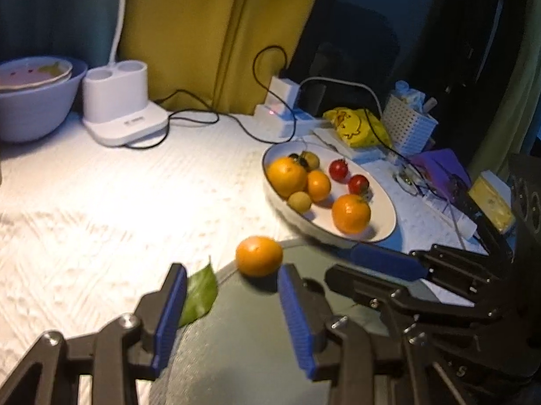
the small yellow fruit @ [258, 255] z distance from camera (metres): 0.191
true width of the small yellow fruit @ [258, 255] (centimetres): 3.6
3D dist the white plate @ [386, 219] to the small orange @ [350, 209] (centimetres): 7.7
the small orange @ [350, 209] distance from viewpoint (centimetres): 25.4
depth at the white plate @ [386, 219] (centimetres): 28.7
